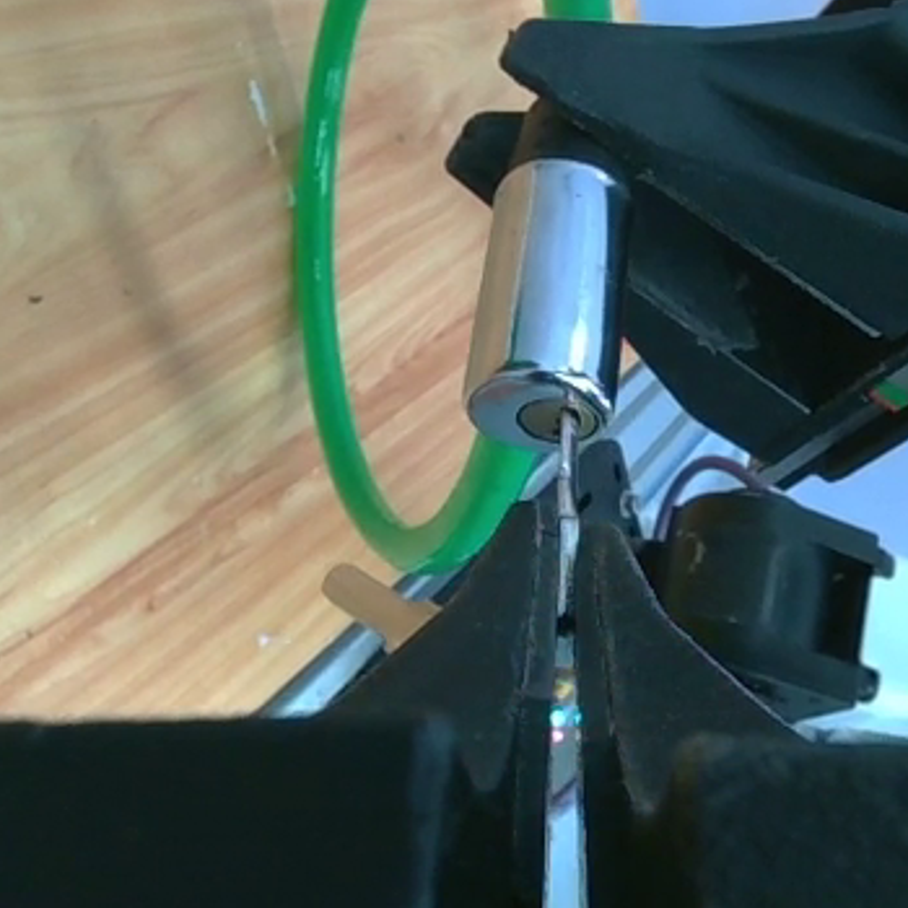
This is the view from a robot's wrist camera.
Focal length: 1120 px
The estimated width of the cylinder at (548, 302) is 19 mm.
